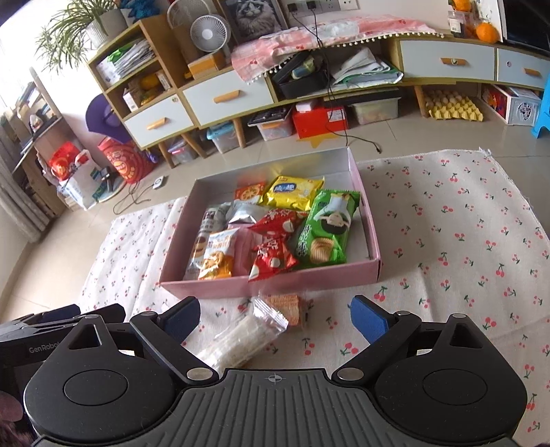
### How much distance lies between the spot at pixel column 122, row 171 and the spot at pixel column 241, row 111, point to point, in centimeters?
87.6 centimeters

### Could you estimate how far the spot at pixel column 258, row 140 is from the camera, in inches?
46.8 inches

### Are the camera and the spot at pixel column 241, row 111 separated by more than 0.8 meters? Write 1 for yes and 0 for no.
1

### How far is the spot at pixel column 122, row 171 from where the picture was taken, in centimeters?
134.5 centimeters

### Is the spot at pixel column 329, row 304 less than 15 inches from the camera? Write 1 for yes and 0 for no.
1

